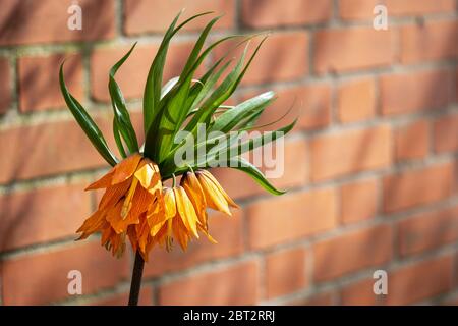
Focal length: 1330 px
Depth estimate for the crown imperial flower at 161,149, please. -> about 46.2in
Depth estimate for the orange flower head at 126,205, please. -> about 44.9in
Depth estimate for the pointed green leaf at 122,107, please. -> about 46.9in
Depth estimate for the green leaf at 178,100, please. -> about 46.1in
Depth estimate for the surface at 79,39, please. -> about 61.0in
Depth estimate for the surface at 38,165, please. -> about 60.2in
